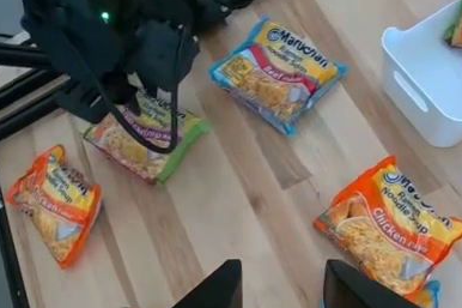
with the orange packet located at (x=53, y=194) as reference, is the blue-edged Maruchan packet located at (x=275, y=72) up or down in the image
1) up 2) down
1
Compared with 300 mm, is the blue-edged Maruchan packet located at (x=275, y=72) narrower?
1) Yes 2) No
1
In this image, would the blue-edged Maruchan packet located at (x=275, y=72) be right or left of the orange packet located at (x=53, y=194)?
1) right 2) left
1
